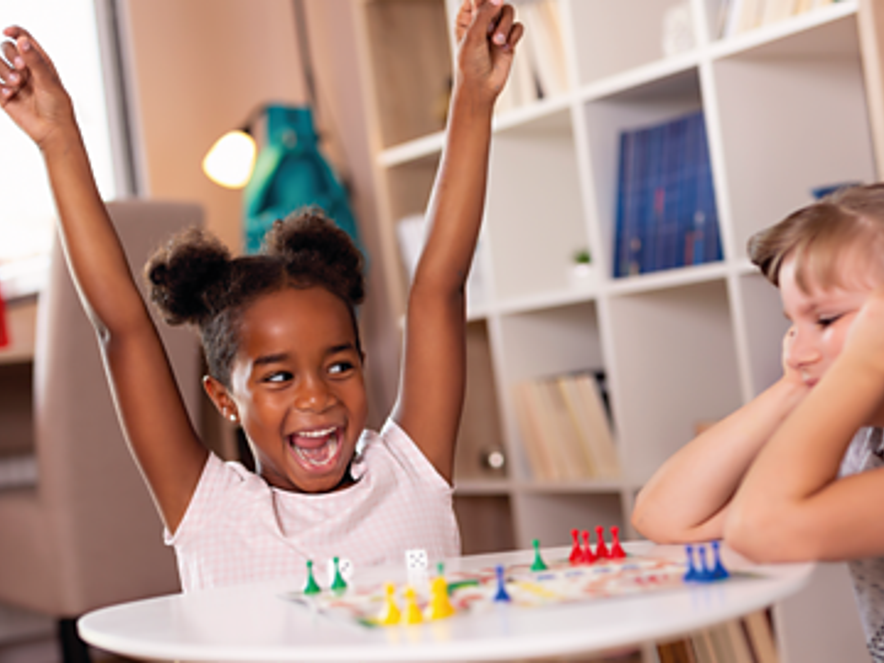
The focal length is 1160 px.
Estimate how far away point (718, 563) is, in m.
0.747
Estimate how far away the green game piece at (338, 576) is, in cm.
85.7
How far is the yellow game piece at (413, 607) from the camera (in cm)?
69.6
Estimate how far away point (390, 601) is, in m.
0.704
